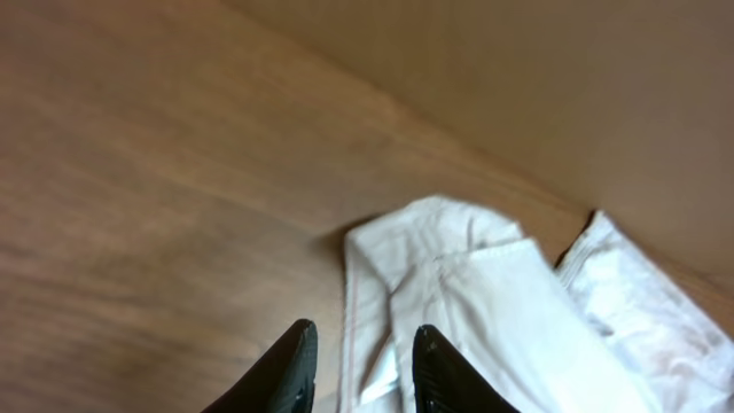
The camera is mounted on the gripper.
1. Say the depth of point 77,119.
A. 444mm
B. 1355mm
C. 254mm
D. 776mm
C
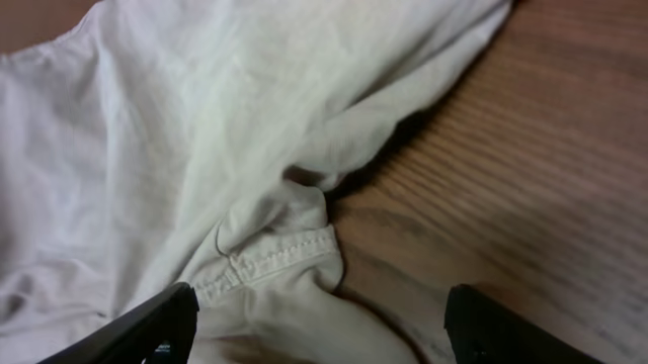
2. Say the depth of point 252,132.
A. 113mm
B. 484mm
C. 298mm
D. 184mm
D
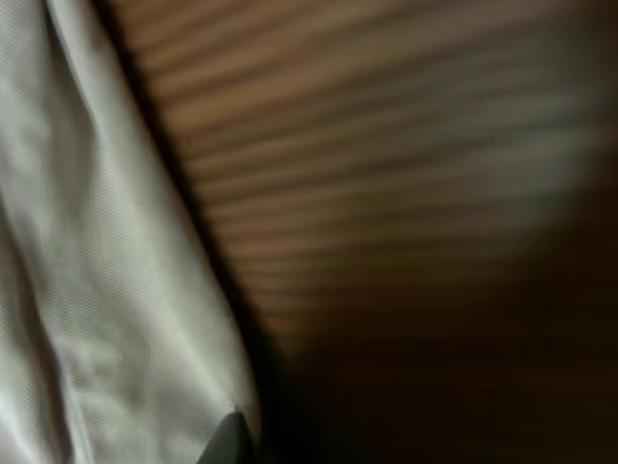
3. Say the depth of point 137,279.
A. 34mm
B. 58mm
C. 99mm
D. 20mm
C
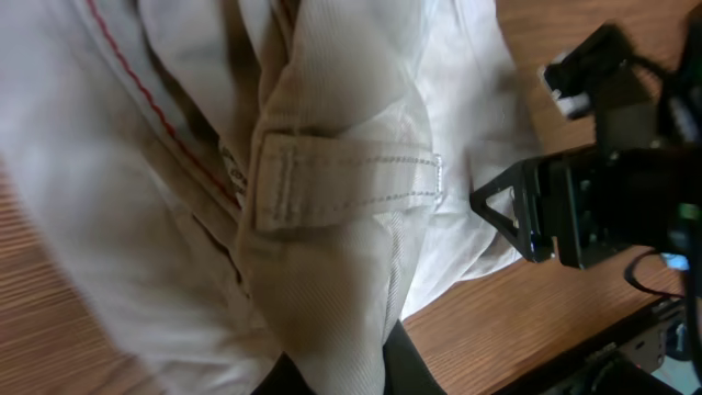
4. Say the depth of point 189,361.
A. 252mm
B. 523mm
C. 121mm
A
